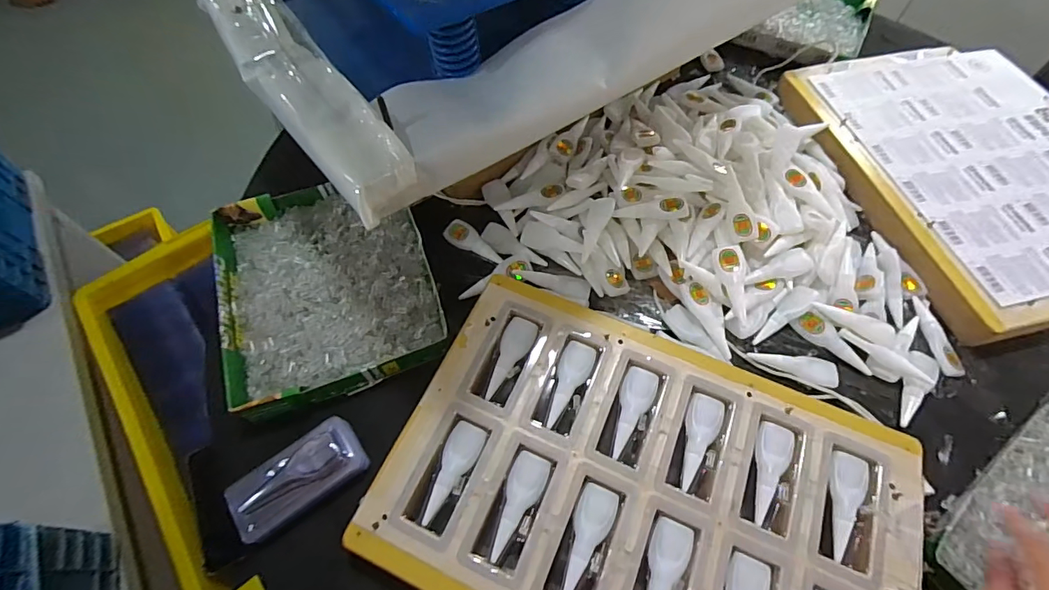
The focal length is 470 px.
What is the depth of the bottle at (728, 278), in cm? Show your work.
Endpoints: (731, 245), (741, 321)
Actual size ~ 7.9 cm
Size in the image = sqrt((741 - 731)**2 + (321 - 245)**2) = 77 px
Depth = focal length * actual size / size in the image = 470 * 7.9 / 77 = 48.2 cm
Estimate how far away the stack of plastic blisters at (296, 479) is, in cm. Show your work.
Endpoints: (233, 522), (357, 436)
Actual size ~ 13.3 cm
Size in the image = sqrt((357 - 233)**2 + (522 - 436)**2) = 151 px
Depth = focal length * actual size / size in the image = 470 * 13.3 / 151 = 41.4 cm
